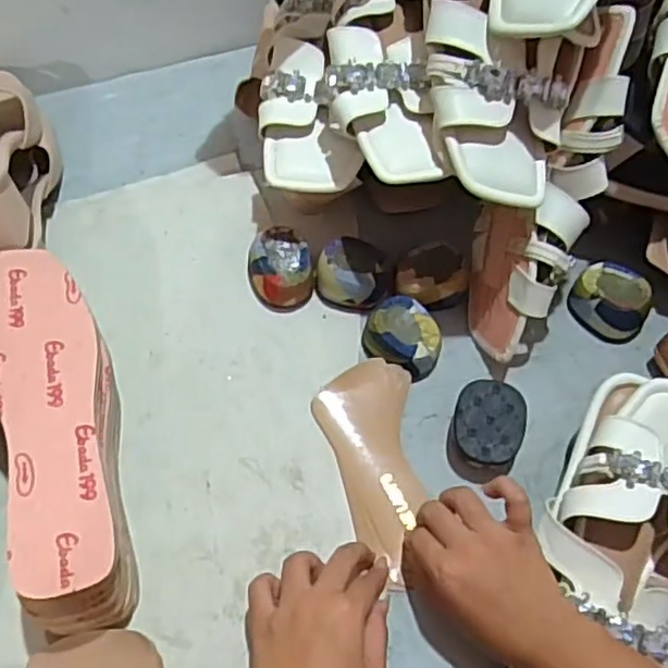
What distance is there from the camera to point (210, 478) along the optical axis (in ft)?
1.676

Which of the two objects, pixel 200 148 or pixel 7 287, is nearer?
pixel 7 287

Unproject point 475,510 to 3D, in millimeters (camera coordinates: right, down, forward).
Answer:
(89, 110, 437)

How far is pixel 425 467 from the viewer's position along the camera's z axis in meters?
0.526

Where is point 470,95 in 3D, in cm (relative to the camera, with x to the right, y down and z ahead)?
(8.8, -15.3, 44.9)

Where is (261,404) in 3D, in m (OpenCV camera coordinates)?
(-0.055, 0.054, 0.536)

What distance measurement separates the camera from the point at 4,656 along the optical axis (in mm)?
454

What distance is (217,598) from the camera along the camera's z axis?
1.554ft

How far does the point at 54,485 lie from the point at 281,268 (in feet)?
0.764

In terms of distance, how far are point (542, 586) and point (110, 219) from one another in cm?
45.0

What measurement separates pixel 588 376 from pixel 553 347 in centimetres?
3.5

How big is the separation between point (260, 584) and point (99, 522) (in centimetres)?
10.6

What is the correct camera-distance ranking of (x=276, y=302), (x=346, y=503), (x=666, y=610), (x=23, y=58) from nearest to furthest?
1. (x=666, y=610)
2. (x=346, y=503)
3. (x=276, y=302)
4. (x=23, y=58)

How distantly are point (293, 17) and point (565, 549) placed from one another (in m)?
0.454

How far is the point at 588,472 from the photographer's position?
0.460 m

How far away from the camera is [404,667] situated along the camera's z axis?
457 mm

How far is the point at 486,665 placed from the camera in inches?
17.80

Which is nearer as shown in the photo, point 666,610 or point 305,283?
point 666,610

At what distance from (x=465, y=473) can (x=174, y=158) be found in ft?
1.257

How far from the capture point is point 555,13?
41.4 centimetres

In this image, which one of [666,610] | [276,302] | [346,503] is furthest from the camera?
[276,302]

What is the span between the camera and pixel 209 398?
0.538m

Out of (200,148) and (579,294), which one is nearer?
(579,294)
